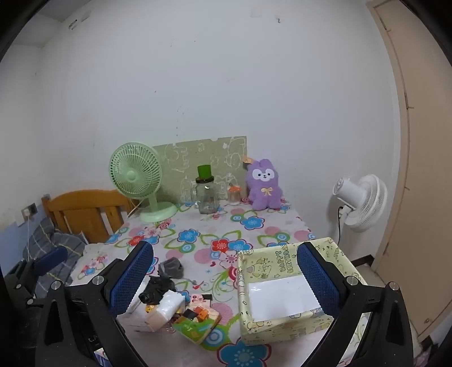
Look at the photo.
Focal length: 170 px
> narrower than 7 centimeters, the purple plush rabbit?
no
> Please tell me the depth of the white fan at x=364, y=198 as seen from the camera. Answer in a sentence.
It's about 61 centimeters away.
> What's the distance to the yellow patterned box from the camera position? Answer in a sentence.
The yellow patterned box sits about 31 centimeters away.
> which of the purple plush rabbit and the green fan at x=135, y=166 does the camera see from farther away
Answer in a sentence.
My answer is the purple plush rabbit.
